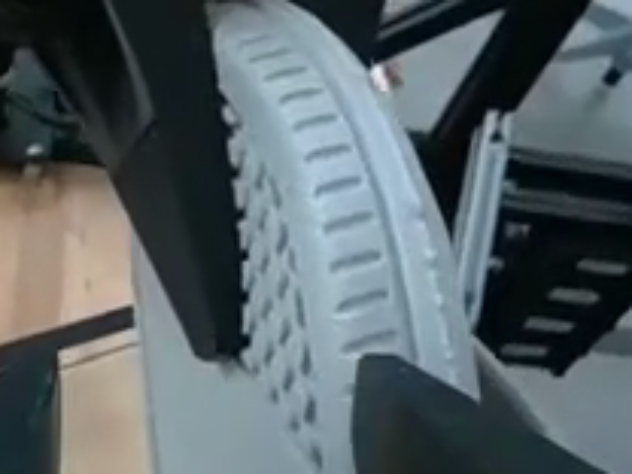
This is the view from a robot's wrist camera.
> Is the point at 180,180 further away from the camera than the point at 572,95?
no
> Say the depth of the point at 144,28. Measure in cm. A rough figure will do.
The z-distance from the camera to the point at 144,28 is 15 centimetres.
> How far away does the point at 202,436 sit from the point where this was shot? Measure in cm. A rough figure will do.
The distance between the lens and the point at 202,436 is 17 centimetres.
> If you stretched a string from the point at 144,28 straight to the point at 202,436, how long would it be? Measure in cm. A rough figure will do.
The straight-line distance between the point at 144,28 and the point at 202,436 is 7 centimetres.
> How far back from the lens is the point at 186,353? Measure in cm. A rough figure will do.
As far as I can tell, the point at 186,353 is 18 centimetres from the camera.
